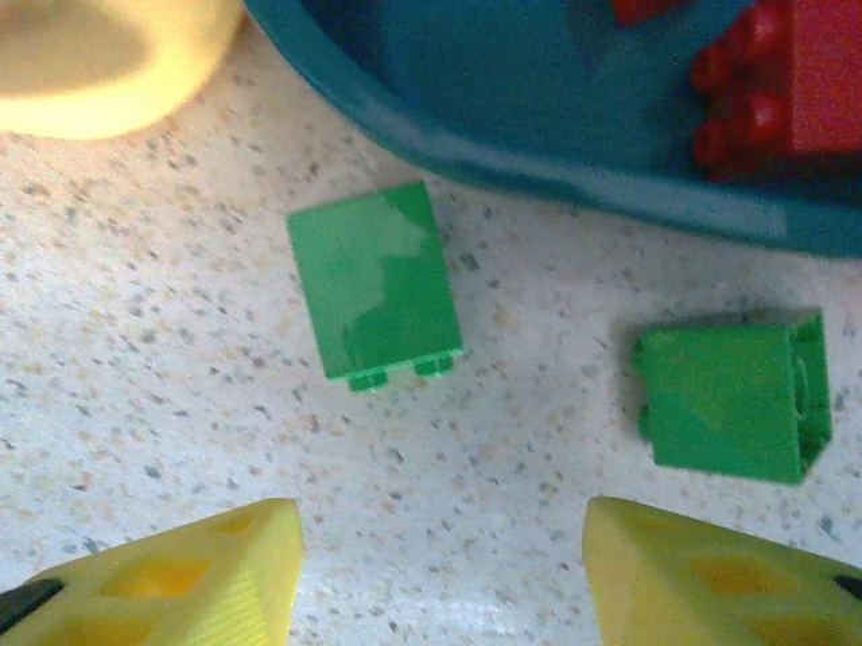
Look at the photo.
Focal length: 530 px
Going by the picture from the wrist, should the gripper shift up or shift down to point at the teal tray at (534, 97)? up
Looking at the image, is the long red lego at (779, 80) situated on the gripper's left or right? right
Which way must you shift to be aligned with the teal tray at (534, 97): left or right? right
Point the gripper at the green brick at (737, 396): going by the camera picture, up or down? up
Would a 0.09 m advance of the TCP along its approach vector fall short of the teal tray at (534, 97)? Reply YES or NO. NO
